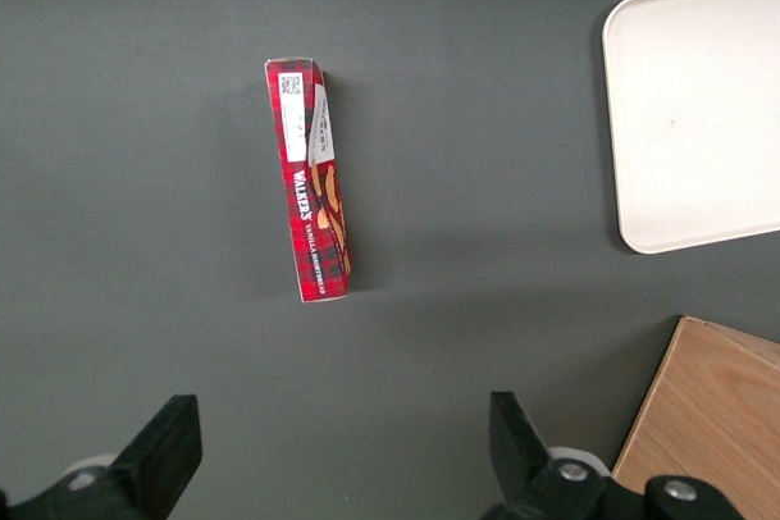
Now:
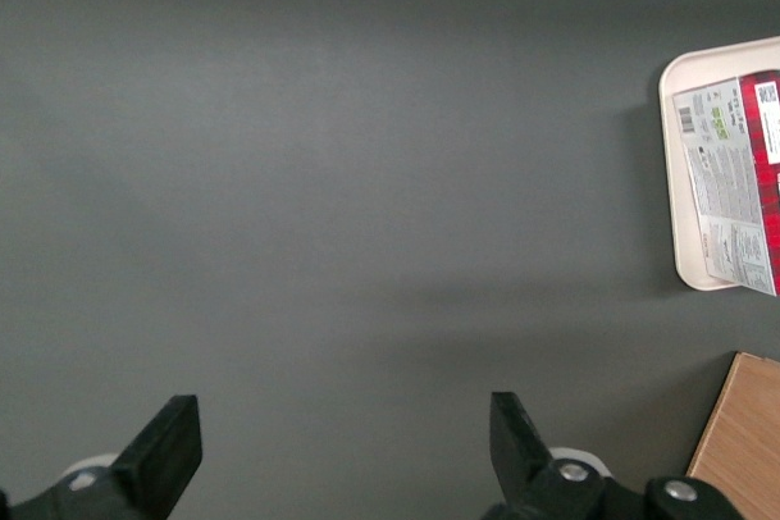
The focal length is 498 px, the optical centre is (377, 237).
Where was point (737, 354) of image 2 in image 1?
[681, 318]
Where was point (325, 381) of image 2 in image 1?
[255, 356]
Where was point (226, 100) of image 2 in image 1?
[128, 58]
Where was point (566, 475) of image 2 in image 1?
on the gripper
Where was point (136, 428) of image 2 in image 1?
[60, 410]
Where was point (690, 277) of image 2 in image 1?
[634, 240]
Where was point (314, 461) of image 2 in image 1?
[248, 437]
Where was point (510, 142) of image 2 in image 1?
[441, 99]
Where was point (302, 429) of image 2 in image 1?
[234, 406]
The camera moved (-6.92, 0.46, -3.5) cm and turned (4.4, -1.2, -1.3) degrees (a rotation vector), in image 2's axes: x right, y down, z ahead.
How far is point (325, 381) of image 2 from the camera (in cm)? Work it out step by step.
Match in image 1: (255, 356)
Lens distortion: small
With the camera's turn undone = (255, 356) rotated by (-4.4, 1.2, 1.3) degrees = (260, 394)
Parallax in x = 260 − 325 = -65 px
Pixels from centre = 260 − 377 = -117 px
Depth = (focal length × move right − pixels from centre × move ahead) ÷ parallax = (498 × (-6.92) − (-117) × (-3.5)) ÷ (-65) = (-3446.16 − 409.5) ÷ (-65) = -3855.66 ÷ (-65) = 59.3 cm
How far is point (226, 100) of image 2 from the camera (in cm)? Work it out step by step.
Match in image 1: (128, 58)
Lens distortion: small
With the camera's turn undone = (128, 58) rotated by (-4.4, 1.2, 1.3) degrees = (150, 96)
Parallax in x = 150 − 226 = -76 px
Pixels from centre = 150 − 377 = -227 px
Depth = (focal length × move right − pixels from centre × move ahead) ÷ parallax = (498 × (-6.92) − (-227) × (-3.5)) ÷ (-76) = (-3446.16 − 794.5) ÷ (-76) = -4240.66 ÷ (-76) = 55.8 cm
